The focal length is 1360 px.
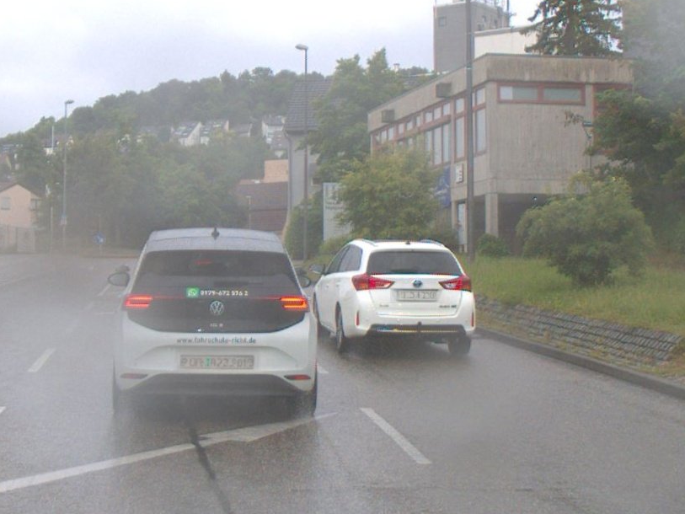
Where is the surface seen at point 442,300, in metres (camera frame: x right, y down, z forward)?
(1.22, 0.51, 17.02)

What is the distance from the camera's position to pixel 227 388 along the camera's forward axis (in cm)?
1084

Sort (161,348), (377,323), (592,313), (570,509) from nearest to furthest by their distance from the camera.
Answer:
(570,509) < (161,348) < (377,323) < (592,313)

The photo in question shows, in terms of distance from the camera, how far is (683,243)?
36.2 metres

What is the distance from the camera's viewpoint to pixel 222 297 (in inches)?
428

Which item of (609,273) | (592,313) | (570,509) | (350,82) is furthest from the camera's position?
(350,82)

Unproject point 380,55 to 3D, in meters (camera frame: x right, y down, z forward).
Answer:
(1.91, -9.90, 70.43)

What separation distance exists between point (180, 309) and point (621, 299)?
9560mm

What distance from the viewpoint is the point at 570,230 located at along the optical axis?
23.2 m

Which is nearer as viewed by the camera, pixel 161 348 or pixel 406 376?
pixel 161 348

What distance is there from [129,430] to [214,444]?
2.20 ft

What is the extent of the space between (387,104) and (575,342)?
45.2 m

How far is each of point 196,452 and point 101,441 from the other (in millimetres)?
765

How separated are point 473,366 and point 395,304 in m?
1.30

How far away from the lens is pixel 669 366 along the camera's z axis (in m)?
15.2

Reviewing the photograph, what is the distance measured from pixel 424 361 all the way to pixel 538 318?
4399 mm

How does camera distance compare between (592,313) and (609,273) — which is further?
(609,273)

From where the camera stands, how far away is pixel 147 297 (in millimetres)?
10821

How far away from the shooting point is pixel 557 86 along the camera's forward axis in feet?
169

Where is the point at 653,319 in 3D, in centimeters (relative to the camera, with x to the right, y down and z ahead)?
(378, 73, 1711)

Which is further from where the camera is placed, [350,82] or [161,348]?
[350,82]

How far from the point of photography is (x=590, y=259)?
2291cm

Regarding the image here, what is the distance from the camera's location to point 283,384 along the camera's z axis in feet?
36.1
